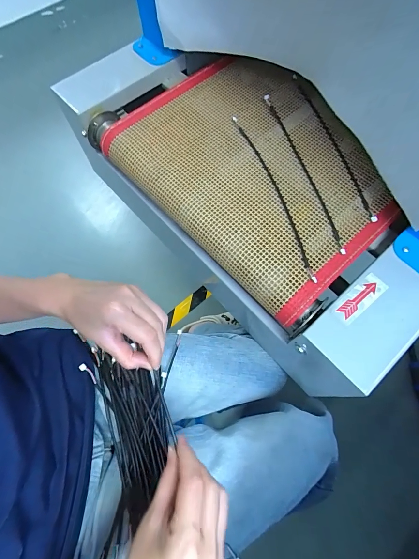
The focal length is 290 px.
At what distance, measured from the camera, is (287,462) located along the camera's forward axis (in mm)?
382

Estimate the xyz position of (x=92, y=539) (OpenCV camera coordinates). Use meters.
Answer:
(-0.118, 0.262, 0.293)

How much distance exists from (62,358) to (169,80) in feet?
1.57

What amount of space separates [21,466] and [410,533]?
88.9cm

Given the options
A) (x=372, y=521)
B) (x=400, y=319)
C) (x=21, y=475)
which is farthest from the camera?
(x=372, y=521)

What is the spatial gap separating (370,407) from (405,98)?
2.422 ft

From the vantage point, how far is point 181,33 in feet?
1.80

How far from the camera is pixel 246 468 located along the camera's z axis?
368 mm

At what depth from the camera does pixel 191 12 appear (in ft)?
1.56

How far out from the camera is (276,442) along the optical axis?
39.4 centimetres

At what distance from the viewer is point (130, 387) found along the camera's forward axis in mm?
360

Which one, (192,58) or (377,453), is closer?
(192,58)

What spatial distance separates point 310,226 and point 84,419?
0.36m

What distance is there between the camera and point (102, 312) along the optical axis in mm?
249

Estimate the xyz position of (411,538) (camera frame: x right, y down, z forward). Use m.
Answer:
(0.474, 0.607, 0.683)

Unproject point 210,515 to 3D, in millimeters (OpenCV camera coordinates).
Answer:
(1, 172, 212)

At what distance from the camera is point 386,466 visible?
2.419 feet

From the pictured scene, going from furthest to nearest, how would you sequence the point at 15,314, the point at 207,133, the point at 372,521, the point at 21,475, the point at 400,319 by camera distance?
the point at 372,521, the point at 207,133, the point at 400,319, the point at 15,314, the point at 21,475

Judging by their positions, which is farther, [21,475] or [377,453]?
[377,453]

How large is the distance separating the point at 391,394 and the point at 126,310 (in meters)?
0.83

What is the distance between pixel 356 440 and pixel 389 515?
0.537 feet

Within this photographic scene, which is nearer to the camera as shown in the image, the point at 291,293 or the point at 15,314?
the point at 15,314

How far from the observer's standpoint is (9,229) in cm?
170.9
